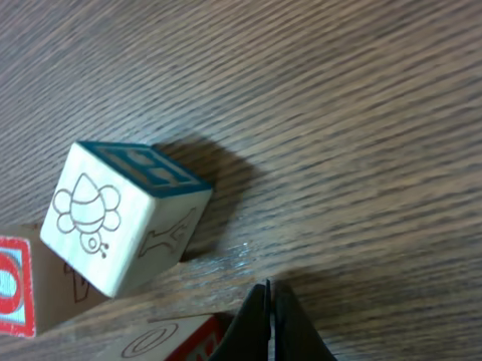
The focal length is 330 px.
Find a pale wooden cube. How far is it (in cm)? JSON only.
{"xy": [131, 199], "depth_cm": 7.8}
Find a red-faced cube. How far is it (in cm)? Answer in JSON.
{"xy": [180, 339], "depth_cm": 9.1}
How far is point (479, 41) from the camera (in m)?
0.079
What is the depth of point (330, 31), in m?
0.090
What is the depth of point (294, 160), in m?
0.095
